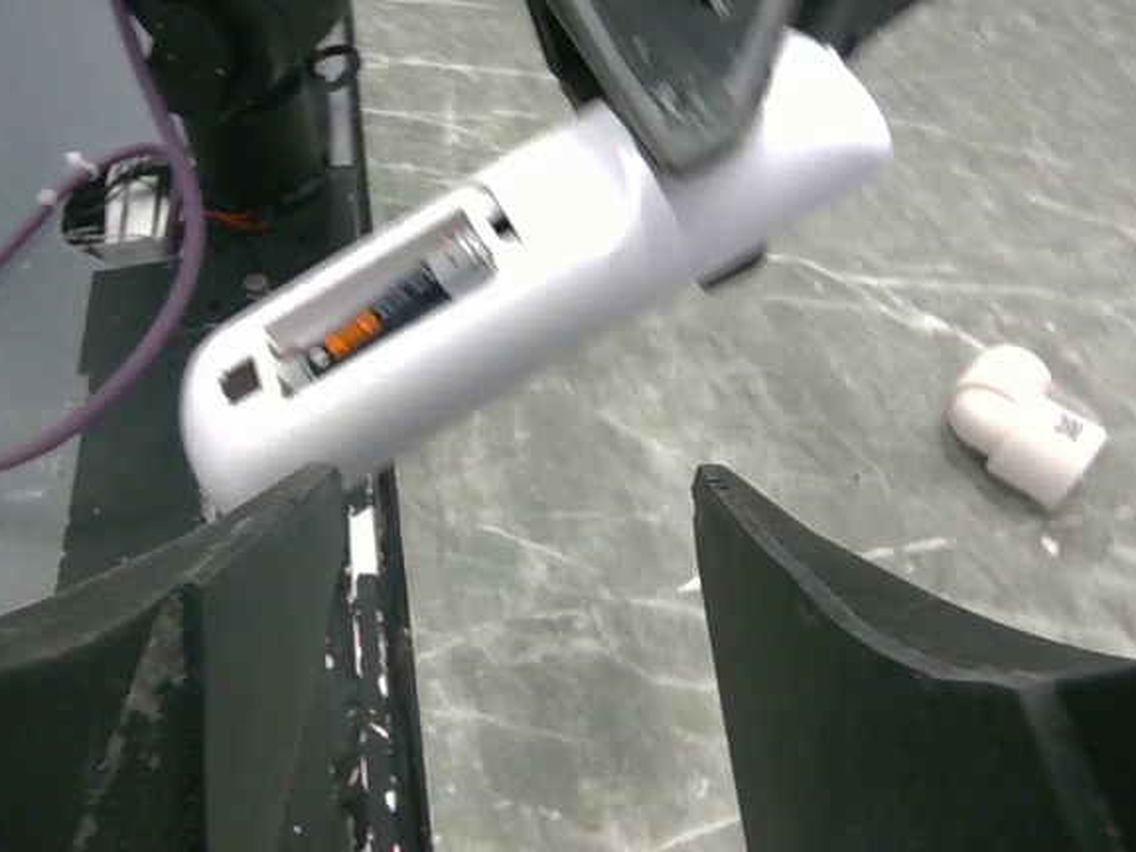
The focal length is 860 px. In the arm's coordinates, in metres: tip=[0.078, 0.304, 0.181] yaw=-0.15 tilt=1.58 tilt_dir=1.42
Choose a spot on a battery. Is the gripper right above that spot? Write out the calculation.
Battery: pixel (452, 271)
Where the gripper would land: (512, 772)
Offset right in the picture ≈ -0.012 m
Offset up in the picture ≈ 0.030 m
Picture right, in the arm's axes = (cos(yaw), sin(yaw)) = (cos(-0.15), sin(-0.15)) = (0.989, -0.149)
Picture up, in the arm's axes = (-sin(yaw), cos(yaw)) = (0.149, 0.989)
Move = offset right * picture right + offset up * picture up = -0.012 * (0.989, -0.149) + 0.030 * (0.149, 0.989) = (-0.007, 0.031) m
New position = tip + move = (0.078, 0.304) + (-0.007, 0.031) = (0.071, 0.335) m
Distance to move = sqrt((-0.007)^2 + 0.031^2) = 0.032 m
Lined up (within 0.02 m)? 0.032 >= 0.02, so no
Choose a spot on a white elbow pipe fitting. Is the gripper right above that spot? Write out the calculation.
White elbow pipe fitting: pixel (1038, 438)
Where the gripper would land: (512, 772)
Offset right in the picture ≈ 0.202 m
Offset up in the picture ≈ 0.114 m
Picture right, in the arm's axes = (cos(yaw), sin(yaw)) = (cos(-0.15), sin(-0.15)) = (0.989, -0.149)
Picture up, in the arm's axes = (-sin(yaw), cos(yaw)) = (0.149, 0.989)
Move = offset right * picture right + offset up * picture up = 0.202 * (0.989, -0.149) + 0.114 * (0.149, 0.989) = (0.217, 0.083) m
New position = tip + move = (0.078, 0.304) + (0.217, 0.083) = (0.295, 0.387) m
Distance to move = sqrt(0.217^2 + 0.083^2) = 0.232 m
Lined up (within 0.02 m)? 0.232 >= 0.02, so no
